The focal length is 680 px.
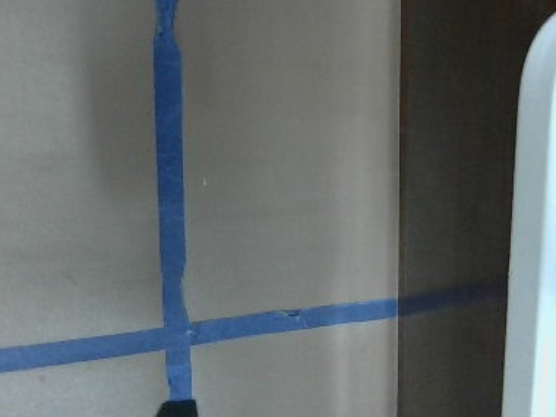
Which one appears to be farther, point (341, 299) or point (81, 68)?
point (341, 299)

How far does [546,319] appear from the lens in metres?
0.15

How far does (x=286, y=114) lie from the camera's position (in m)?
0.28

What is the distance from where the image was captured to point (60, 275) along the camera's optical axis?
0.909 ft

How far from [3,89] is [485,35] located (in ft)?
0.56

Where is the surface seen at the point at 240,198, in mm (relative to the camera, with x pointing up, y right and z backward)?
(4, -15, -284)

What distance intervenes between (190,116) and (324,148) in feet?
0.19

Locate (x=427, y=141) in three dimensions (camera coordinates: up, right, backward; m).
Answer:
(0.026, 0.059, -0.262)

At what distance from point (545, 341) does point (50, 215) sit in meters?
0.19

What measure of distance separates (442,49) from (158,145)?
0.379 feet

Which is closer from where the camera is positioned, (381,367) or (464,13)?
(464,13)

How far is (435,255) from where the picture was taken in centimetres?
26.7

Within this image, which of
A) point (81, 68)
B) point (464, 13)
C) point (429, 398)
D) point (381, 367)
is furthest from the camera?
point (381, 367)

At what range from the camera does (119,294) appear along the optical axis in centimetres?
28.4

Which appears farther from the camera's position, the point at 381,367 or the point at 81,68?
the point at 381,367

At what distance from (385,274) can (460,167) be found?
0.09 metres

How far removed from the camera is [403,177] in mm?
291

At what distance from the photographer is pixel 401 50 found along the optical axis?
279 mm

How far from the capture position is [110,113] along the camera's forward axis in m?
0.26

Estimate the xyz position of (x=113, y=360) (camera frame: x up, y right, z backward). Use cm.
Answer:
(-6.2, -6.7, -29.2)

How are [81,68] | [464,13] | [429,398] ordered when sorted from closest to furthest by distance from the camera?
1. [464,13]
2. [81,68]
3. [429,398]

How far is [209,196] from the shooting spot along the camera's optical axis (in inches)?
11.06

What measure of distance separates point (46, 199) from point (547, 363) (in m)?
0.19
